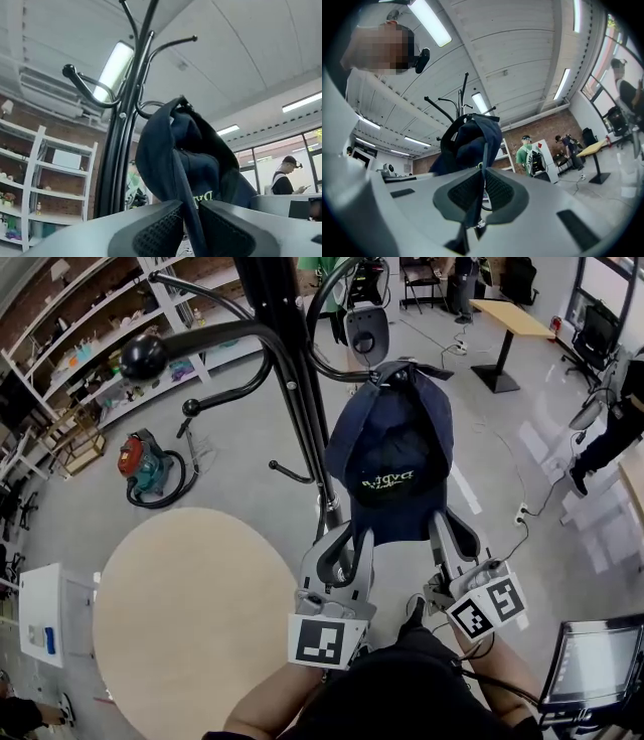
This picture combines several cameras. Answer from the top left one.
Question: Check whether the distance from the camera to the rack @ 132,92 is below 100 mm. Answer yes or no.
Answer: No

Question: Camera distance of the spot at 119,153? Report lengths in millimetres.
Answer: I'd say 228 mm.

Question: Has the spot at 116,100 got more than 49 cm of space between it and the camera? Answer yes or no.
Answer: No

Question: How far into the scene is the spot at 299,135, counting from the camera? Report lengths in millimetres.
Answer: Roughly 2446 mm.

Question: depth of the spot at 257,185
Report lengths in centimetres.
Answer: 318.2 cm, roughly.

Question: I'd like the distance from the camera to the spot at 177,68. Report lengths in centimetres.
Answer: The depth is 184.2 cm.

